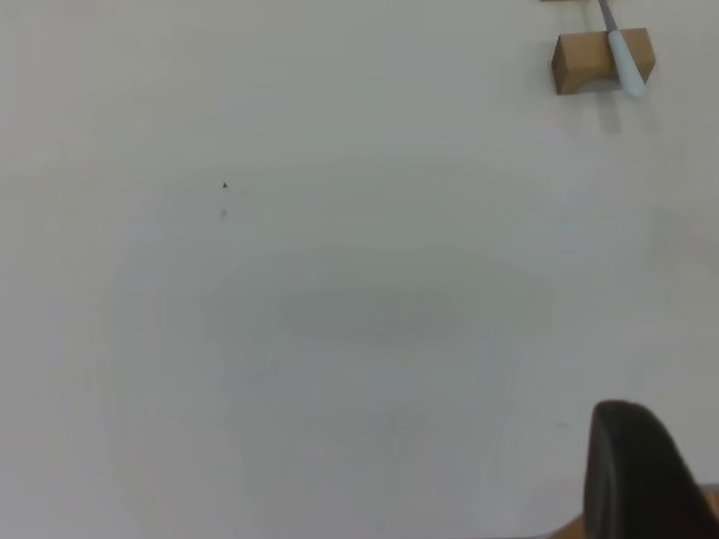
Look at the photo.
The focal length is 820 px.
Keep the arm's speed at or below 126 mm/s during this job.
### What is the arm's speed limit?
126 mm/s

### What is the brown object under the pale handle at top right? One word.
Block

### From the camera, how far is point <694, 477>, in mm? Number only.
453

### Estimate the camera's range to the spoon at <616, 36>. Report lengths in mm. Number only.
540

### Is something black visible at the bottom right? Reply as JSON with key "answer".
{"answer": "yes"}

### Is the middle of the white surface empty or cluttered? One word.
Empty

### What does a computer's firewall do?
It filters network traffic to block unwanted connections.

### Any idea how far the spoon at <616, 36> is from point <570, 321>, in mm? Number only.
195

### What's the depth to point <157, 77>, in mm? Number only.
589

